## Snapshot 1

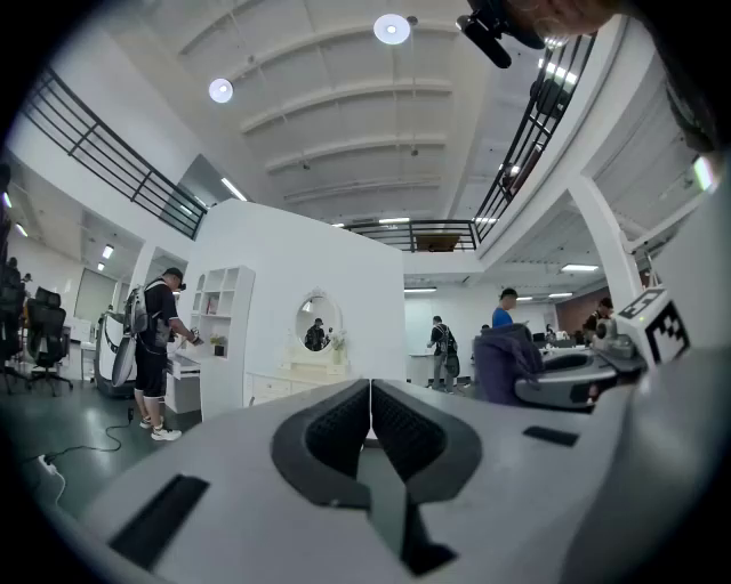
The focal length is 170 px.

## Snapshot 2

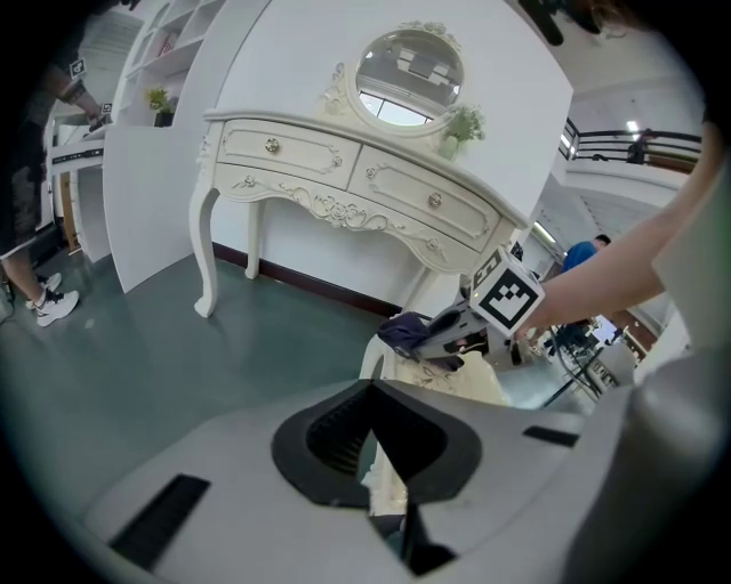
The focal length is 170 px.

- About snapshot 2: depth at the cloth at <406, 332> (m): 0.27
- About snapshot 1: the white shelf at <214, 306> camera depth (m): 1.87
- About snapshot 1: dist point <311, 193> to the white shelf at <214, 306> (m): 5.44
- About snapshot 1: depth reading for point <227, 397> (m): 1.45
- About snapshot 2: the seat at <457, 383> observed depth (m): 0.25
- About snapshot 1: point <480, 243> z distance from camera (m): 3.39
